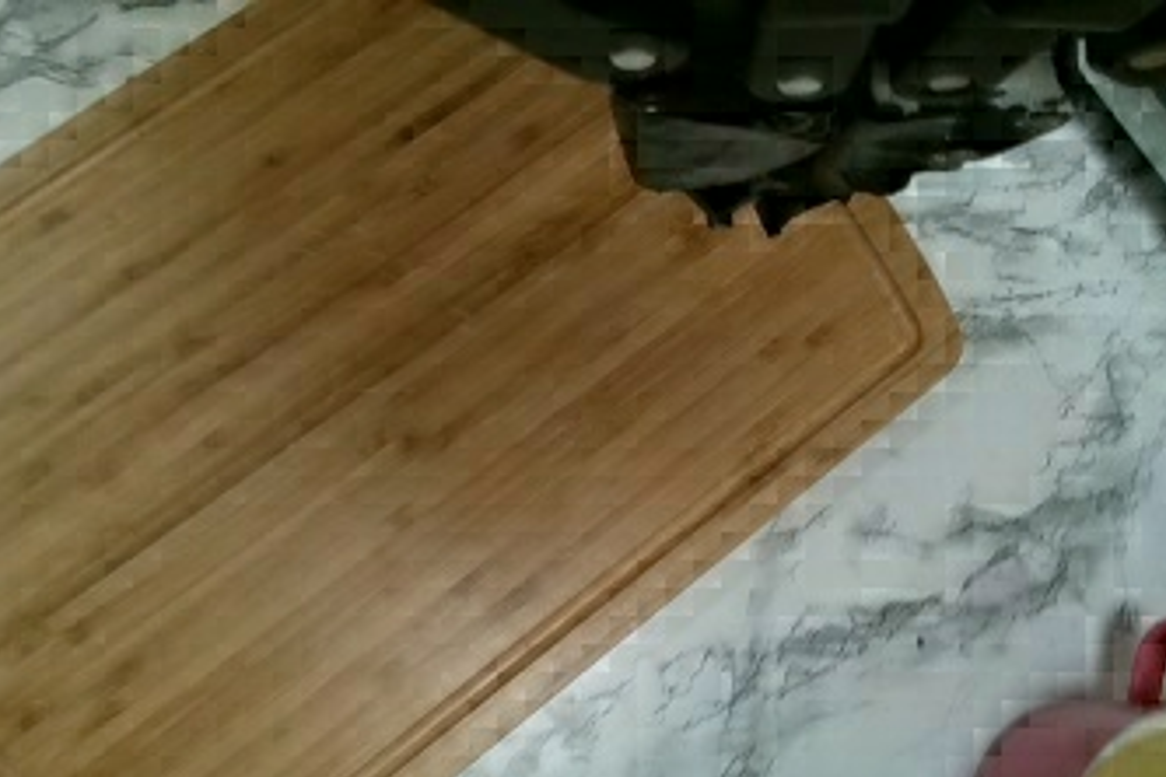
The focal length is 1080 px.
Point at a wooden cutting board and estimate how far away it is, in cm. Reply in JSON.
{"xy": [309, 400], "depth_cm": 41.4}
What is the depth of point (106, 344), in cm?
41.4
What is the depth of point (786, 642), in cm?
42.0
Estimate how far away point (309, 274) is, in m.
0.42
